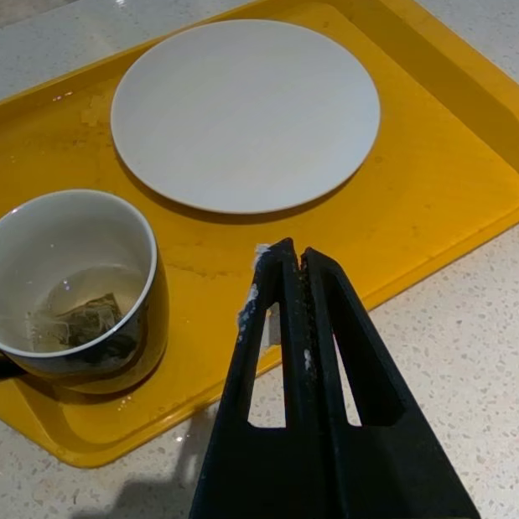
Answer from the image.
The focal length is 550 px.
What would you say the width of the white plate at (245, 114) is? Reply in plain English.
The real-world width of the white plate at (245, 114) is close to 8.0 inches.

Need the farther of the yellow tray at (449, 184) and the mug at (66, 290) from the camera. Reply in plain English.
Of the yellow tray at (449, 184) and the mug at (66, 290), the one with the larger depth is the yellow tray.

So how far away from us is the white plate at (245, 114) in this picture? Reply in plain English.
The distance between the lens and the white plate at (245, 114) is 16.8 inches.

